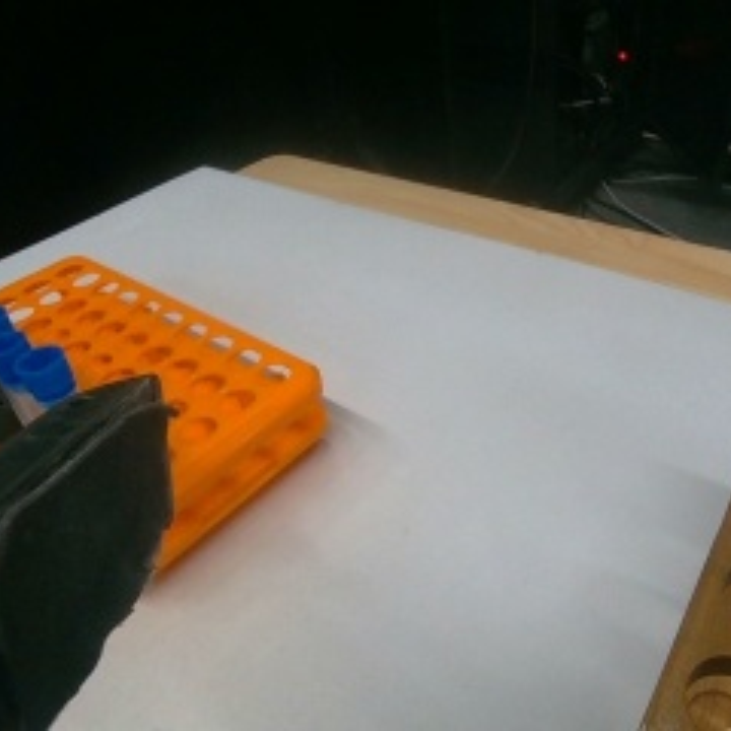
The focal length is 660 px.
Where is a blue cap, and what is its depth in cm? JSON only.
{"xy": [44, 370], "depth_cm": 22.1}
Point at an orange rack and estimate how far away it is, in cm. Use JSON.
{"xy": [239, 388], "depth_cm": 31.1}
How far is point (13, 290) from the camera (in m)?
0.411
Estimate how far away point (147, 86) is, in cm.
124.9
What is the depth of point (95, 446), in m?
0.070
